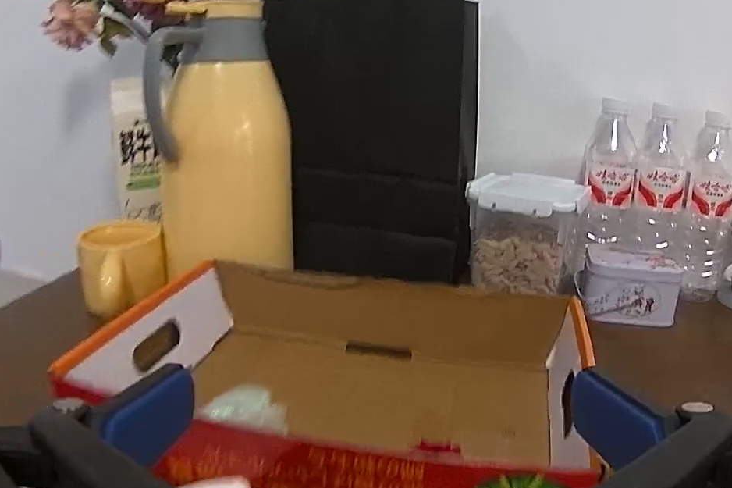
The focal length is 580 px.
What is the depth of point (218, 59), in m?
0.53
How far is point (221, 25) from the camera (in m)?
0.52
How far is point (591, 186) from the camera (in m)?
0.64
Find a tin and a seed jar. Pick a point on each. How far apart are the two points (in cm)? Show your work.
Tin: at (630, 289), depth ≈ 56.7 cm
Seed jar: at (520, 234), depth ≈ 59.1 cm
Difference across the image ≈ 12.9 cm
Depth difference = 59.1 - 56.7 = 2.4 cm
Straight-line distance = √(difference across the image² + depth difference²) = √(12.9² + 2.4²) = 13.1 cm
